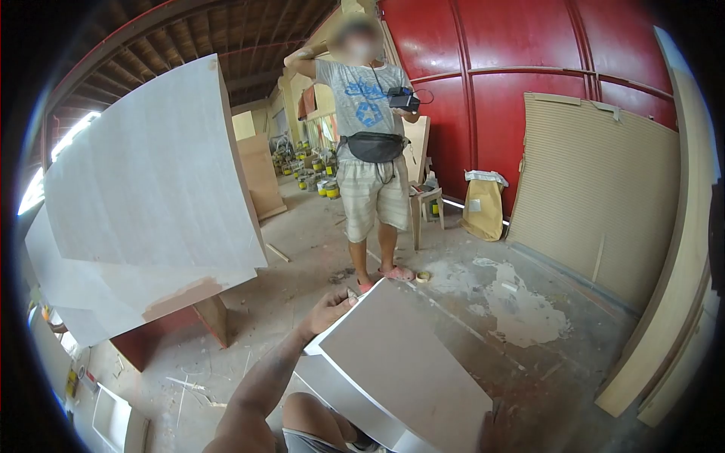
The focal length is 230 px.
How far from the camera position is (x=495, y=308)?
1.151m

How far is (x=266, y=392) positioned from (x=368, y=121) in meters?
1.023

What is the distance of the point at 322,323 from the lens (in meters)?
0.426

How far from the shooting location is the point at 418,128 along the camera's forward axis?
2056 mm

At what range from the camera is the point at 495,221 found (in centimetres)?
173.4

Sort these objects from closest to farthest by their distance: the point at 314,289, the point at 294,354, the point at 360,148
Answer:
the point at 294,354
the point at 360,148
the point at 314,289

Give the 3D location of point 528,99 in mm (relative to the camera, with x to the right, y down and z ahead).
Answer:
(1187, -1065, 1263)

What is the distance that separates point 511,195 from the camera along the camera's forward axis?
178.6 centimetres

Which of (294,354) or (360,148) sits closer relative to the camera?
(294,354)

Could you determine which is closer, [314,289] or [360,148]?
[360,148]

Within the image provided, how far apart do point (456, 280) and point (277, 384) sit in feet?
4.231

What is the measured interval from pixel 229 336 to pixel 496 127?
2.629 m

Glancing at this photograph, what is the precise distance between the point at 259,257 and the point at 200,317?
1.864ft

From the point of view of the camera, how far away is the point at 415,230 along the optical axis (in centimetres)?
181.3

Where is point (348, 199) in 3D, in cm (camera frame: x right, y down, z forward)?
(-12.2, -17.7, 107.1)

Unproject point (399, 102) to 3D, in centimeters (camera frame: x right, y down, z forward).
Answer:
(9.3, -50.7, 76.4)

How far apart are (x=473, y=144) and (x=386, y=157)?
143.4 centimetres

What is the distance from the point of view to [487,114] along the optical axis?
5.698 feet

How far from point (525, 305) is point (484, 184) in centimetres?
104.9

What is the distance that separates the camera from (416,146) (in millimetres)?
2131

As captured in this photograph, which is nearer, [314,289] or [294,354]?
[294,354]

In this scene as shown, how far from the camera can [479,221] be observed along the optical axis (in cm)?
181.8

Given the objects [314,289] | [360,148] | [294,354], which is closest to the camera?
[294,354]
